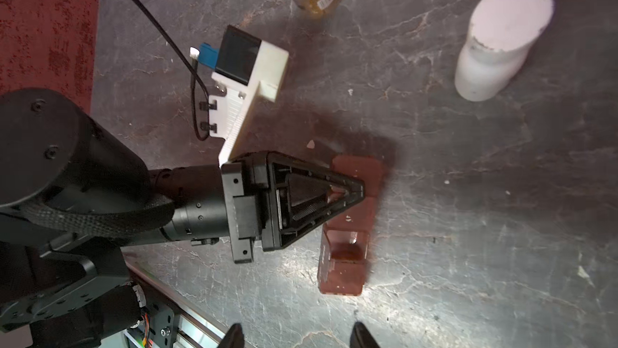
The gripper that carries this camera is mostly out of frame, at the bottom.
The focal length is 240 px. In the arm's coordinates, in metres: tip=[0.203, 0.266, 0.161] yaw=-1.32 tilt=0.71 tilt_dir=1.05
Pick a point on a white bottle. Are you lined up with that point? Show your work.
White bottle: pixel (494, 54)
Spot straight below the gripper: (377, 260)
Error right in the image ~ 0.074 m
Error up in the image ~ 0.121 m
Image right, in the arm's axes = (cos(yaw), sin(yaw)) = (cos(-1.32), sin(-1.32)) = (0.248, -0.969)
Image up, in the arm's axes = (-sin(yaw), cos(yaw)) = (0.969, 0.248)
Move = error right * image right + error up * image up = 0.074 * (0.248, -0.969) + 0.121 * (0.969, 0.248) = (0.136, -0.042) m
New position = tip + move = (0.203, 0.266) + (0.136, -0.042) = (0.339, 0.224) m
Length of the move = sqrt(0.136**2 + (-0.042)**2) = 0.142 m
Lined up (within 0.02 m)? 0.142 >= 0.02, so no
